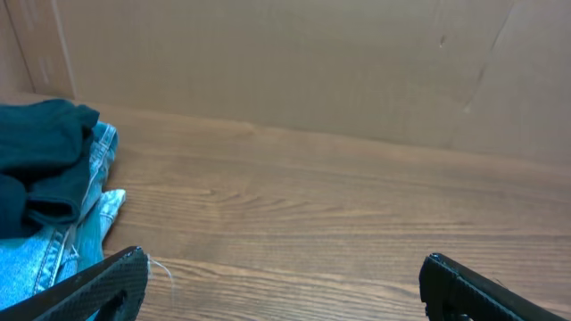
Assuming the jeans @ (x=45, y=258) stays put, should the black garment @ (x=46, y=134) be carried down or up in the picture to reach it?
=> down
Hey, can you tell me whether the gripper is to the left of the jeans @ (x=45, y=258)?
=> no
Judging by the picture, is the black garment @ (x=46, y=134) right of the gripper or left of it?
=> left
